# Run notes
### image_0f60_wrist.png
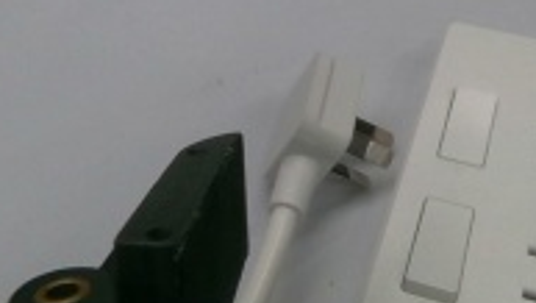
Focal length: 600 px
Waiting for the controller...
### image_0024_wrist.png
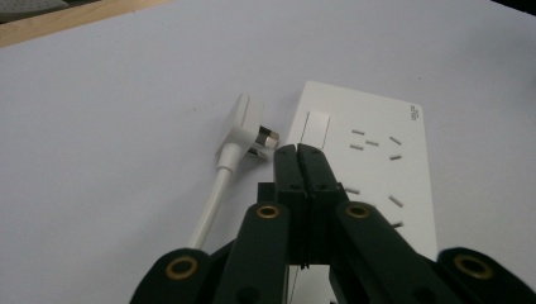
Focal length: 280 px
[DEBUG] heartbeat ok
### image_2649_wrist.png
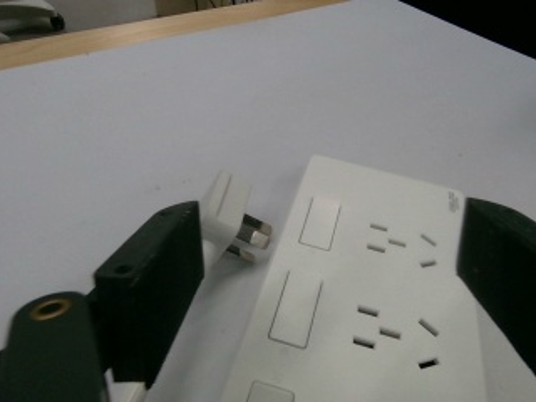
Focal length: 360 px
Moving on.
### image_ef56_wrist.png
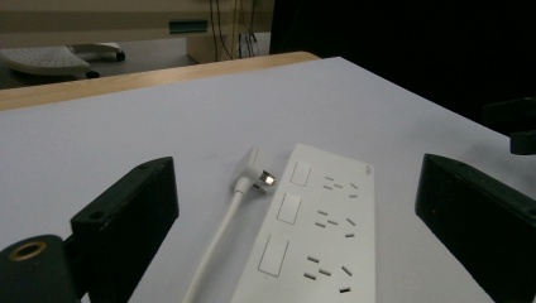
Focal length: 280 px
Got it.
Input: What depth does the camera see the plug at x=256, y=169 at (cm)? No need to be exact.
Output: 24 cm
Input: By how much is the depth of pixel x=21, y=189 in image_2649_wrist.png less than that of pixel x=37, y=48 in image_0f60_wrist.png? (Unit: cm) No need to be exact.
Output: 5 cm
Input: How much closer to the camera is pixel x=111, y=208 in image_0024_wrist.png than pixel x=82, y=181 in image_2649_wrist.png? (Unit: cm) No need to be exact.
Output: 5 cm
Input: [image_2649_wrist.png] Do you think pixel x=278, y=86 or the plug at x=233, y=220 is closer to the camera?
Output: the plug at x=233, y=220
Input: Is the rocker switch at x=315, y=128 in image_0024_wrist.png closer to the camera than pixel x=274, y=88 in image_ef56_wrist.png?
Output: yes
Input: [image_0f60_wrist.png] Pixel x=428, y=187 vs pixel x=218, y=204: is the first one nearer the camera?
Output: no
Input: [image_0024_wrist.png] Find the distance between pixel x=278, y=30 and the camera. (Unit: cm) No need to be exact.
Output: 29 cm
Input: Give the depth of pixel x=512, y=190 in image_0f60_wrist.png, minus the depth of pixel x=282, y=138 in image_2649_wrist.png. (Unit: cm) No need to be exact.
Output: -8 cm
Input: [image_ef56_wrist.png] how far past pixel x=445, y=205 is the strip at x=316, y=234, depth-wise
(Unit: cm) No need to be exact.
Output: 12 cm
